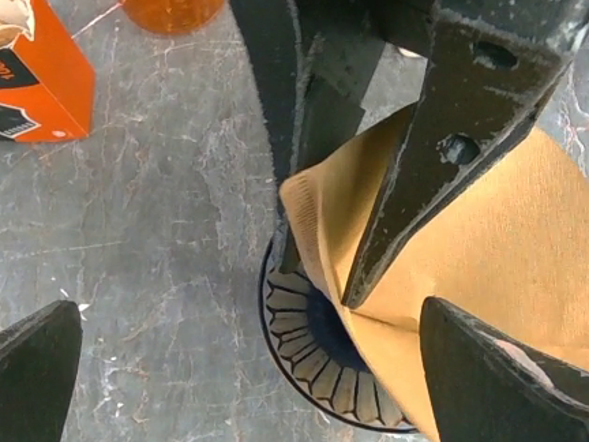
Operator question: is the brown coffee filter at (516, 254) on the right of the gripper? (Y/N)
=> Y.
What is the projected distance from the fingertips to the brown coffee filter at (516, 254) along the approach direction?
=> Approx. 28 mm.
